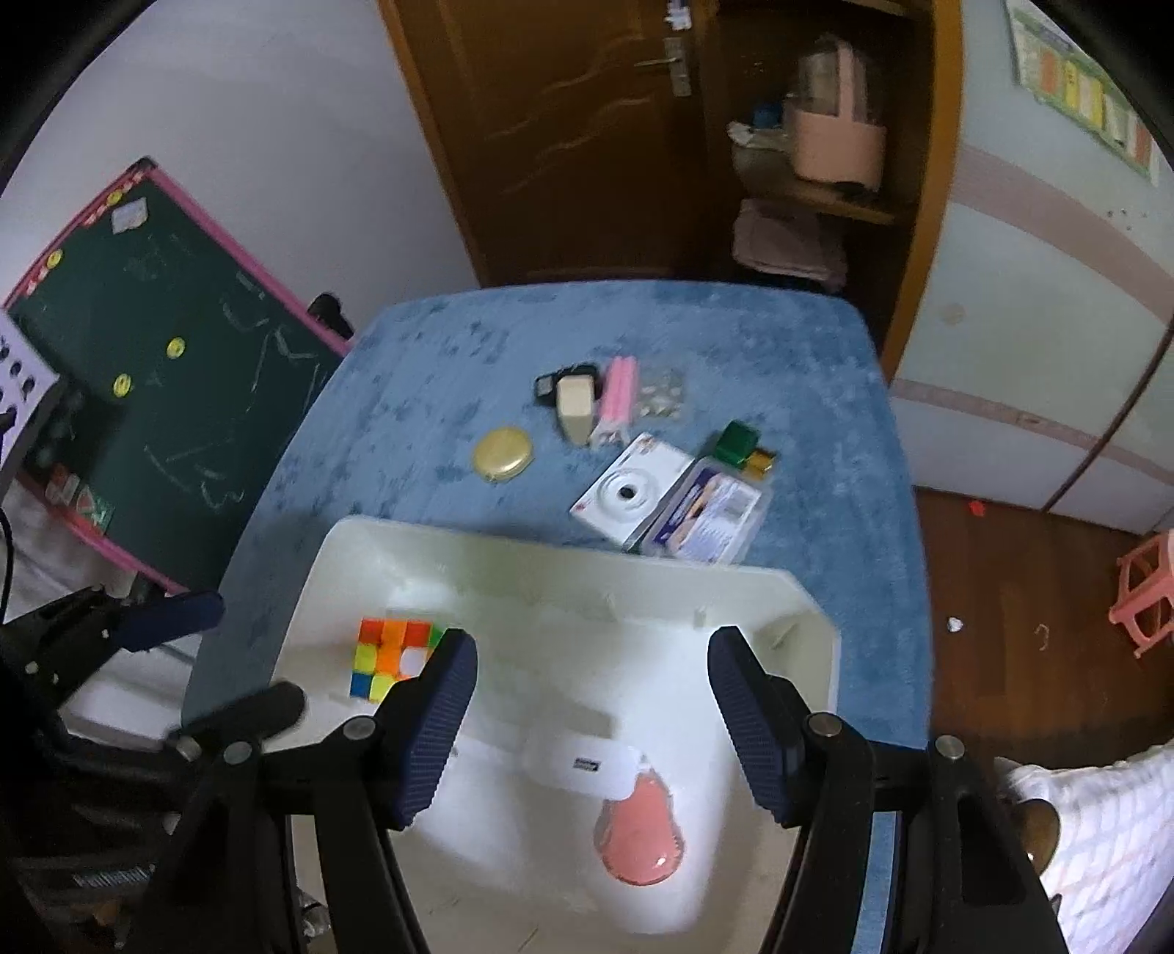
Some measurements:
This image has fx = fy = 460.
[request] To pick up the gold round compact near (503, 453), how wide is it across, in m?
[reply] 0.052 m
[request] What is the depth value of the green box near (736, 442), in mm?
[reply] 309 mm
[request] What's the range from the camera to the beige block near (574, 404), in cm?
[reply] 33.1 cm
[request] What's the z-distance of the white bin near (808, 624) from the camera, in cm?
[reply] 21.7 cm
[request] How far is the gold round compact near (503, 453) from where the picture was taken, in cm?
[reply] 36.5 cm
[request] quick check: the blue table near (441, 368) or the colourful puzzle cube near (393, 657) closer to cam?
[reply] The colourful puzzle cube
